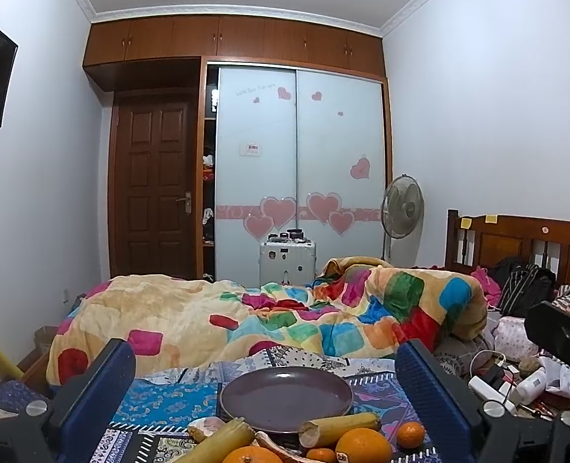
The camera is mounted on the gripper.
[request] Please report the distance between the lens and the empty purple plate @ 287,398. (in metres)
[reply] Somewhere near 0.43m.
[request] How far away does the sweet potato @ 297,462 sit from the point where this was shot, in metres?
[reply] It's about 0.25m away.
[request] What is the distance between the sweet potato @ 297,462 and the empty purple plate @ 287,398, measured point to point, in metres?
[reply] Approximately 0.18m.
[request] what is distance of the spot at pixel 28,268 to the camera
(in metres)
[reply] 1.35m or so.
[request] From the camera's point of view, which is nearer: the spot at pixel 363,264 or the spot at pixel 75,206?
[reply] That would be the spot at pixel 363,264.
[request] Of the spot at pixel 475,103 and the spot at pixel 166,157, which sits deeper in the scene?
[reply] The spot at pixel 166,157, by depth.
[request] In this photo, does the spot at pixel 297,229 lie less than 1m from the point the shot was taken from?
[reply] no
